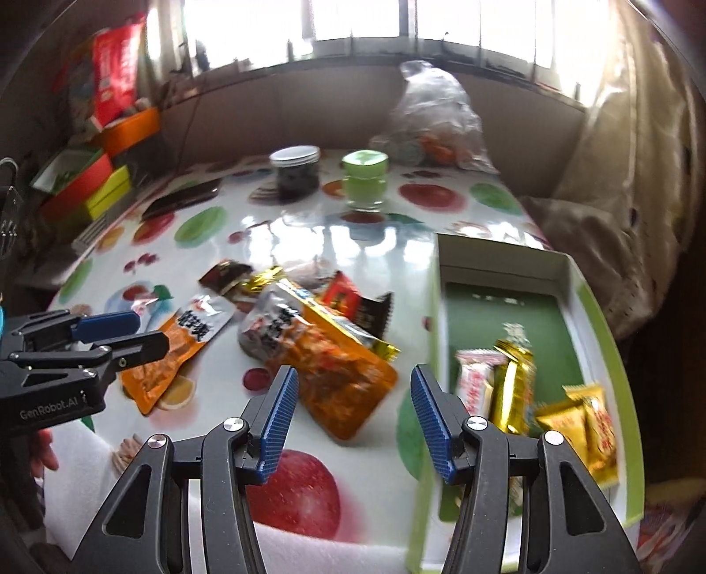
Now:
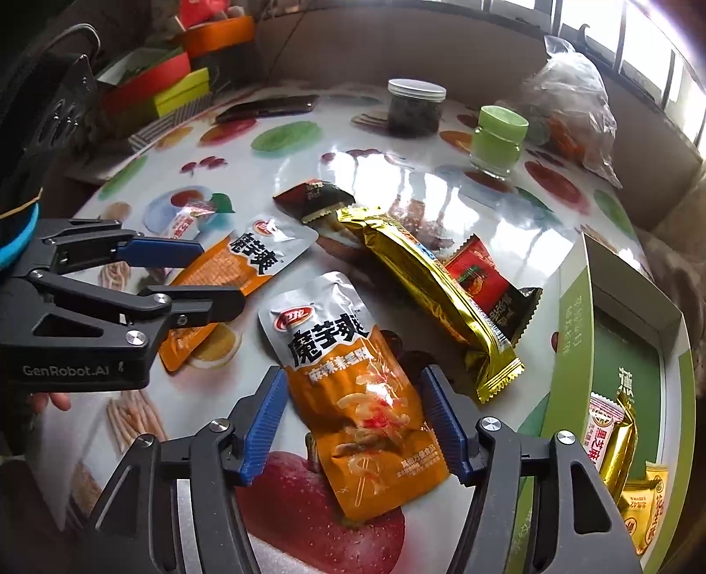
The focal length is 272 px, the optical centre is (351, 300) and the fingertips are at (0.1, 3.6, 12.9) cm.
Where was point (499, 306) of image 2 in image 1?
[359, 315]
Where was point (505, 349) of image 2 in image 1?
[373, 344]
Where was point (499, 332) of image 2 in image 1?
[366, 333]
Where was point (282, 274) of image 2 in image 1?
[214, 339]
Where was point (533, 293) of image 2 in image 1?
[387, 297]
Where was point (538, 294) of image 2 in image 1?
[392, 297]
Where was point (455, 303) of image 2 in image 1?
[331, 324]
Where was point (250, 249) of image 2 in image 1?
[191, 323]
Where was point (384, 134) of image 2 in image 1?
[276, 203]
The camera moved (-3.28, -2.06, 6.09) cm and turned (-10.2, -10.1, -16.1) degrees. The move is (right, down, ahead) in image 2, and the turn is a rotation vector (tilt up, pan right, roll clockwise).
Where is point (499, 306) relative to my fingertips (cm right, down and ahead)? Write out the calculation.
In image 1: (359, 315)
Lens distortion: too large to triangulate
Depth ≈ 12.1 cm
Right of the camera ≈ 7.3 cm
Down from the camera ≈ 0.3 cm
Offset = (right, down, depth) - fingertips = (7.3, 0.3, 12.1) - (0.1, 3.6, 12.9) = (7.2, -3.3, -0.8) cm
Would closing now pinch that exact spot? no
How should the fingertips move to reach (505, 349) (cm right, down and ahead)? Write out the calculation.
In image 1: (373, 344)
Lens distortion: too large to triangulate
Depth ≈ 11.1 cm
Right of the camera ≈ 7.2 cm
Down from the camera ≈ 2.3 cm
Offset = (right, down, depth) - fingertips = (7.2, 2.3, 11.1) - (0.1, 3.6, 12.9) = (7.1, -1.3, -1.8) cm
Would closing now pinch that exact spot? no
